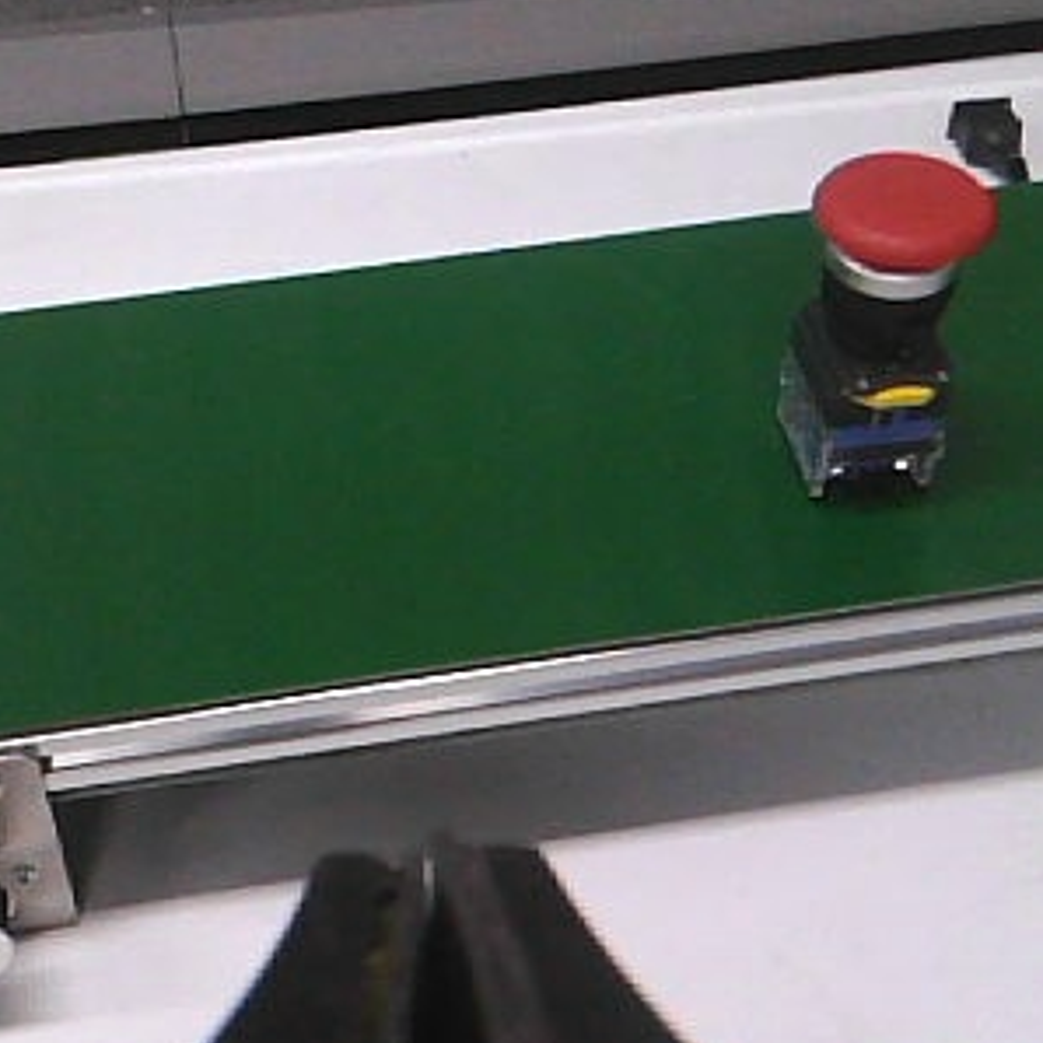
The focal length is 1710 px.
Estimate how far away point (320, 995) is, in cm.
9.8
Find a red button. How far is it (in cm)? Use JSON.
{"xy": [901, 211], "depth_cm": 36.3}
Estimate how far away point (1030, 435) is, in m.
0.422
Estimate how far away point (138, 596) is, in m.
0.399
